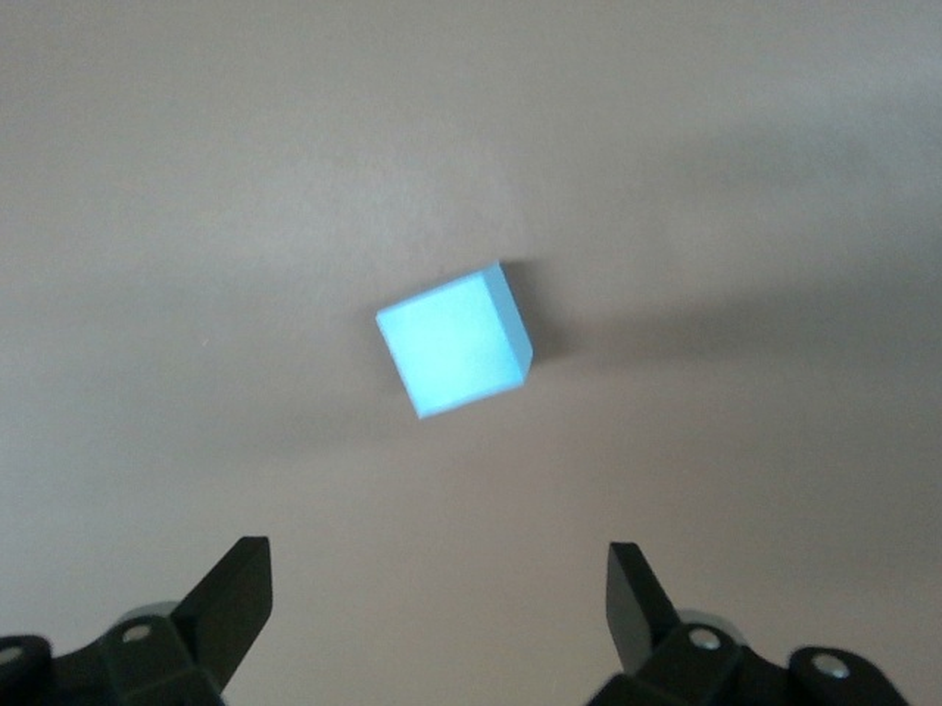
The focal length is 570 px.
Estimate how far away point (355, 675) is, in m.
0.434
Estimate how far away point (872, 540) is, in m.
0.340
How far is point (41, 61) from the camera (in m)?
0.345
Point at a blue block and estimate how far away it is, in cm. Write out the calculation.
Pixel: (457, 337)
Edges: (397, 368), (520, 319)
Apparent size = √((520 − 397)² + (368 − 319)²) = 132 px
Physical size ≈ 7.2 cm
Depth = focal length × physical size ÷ apparent size = 570 × 7.2 ÷ 132 = 31.1 cm
